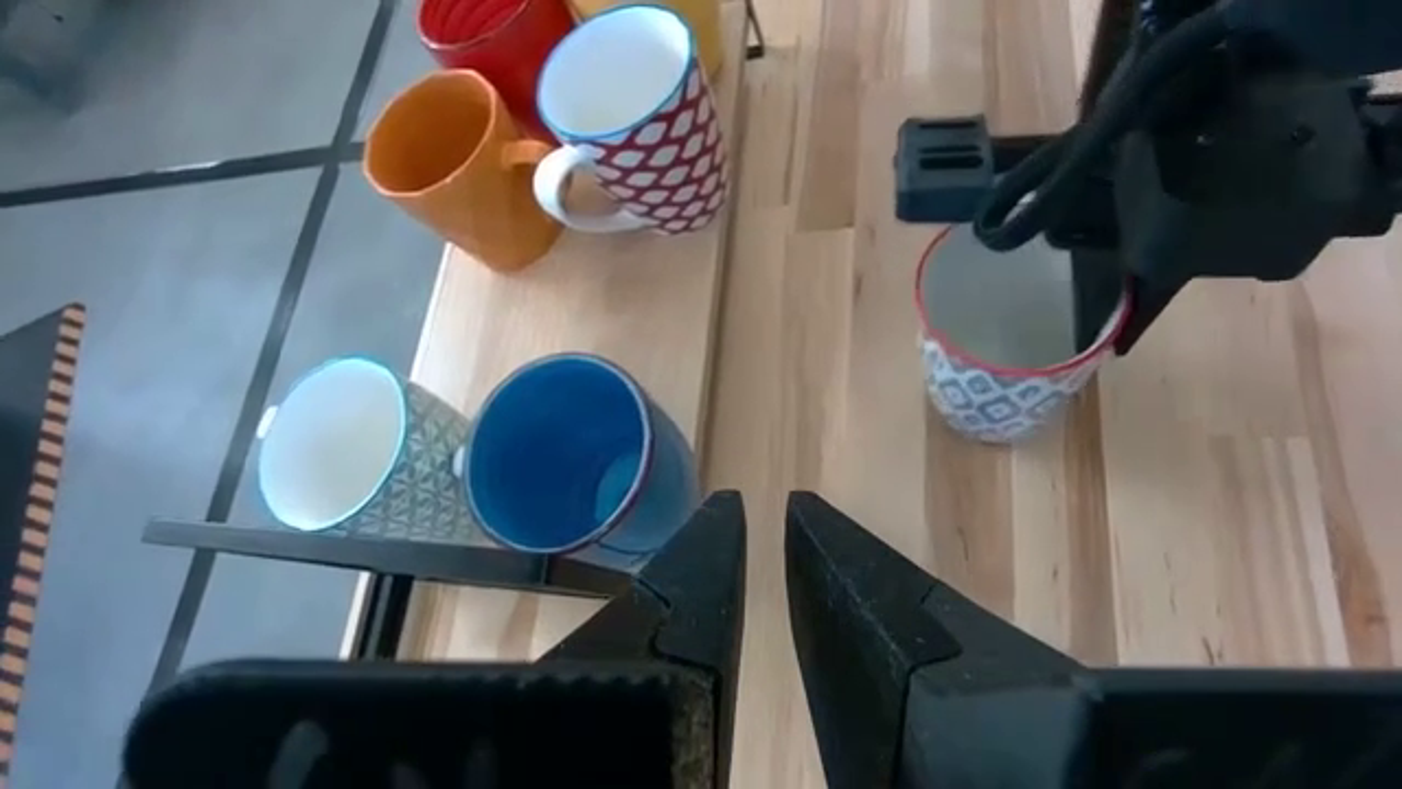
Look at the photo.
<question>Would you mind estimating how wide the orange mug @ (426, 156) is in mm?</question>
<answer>73</answer>
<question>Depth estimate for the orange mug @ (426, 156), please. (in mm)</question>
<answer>425</answer>
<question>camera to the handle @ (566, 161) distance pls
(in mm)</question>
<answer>354</answer>
